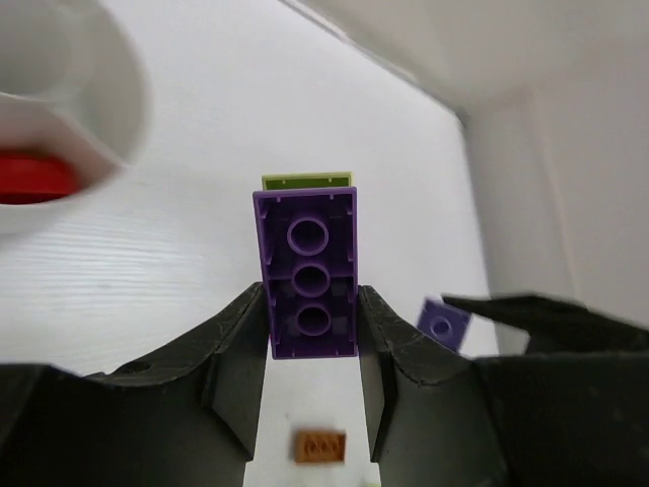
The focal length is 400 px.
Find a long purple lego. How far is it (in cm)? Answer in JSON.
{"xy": [306, 274], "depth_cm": 14.0}
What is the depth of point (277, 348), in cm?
14.7
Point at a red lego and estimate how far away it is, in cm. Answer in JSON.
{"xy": [35, 175], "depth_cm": 21.8}
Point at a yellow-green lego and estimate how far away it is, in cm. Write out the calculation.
Location: (306, 181)
Edges: (262, 182), (352, 178)
Size in the image = √((352 − 262)² + (182 − 178)²) = 90 px
Real size ≈ 3.1 cm
Depth = focal length × real size ÷ size in the image = 400 × 3.1 ÷ 90 = 13.8 cm
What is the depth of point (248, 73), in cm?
43.8
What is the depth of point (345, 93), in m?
0.57
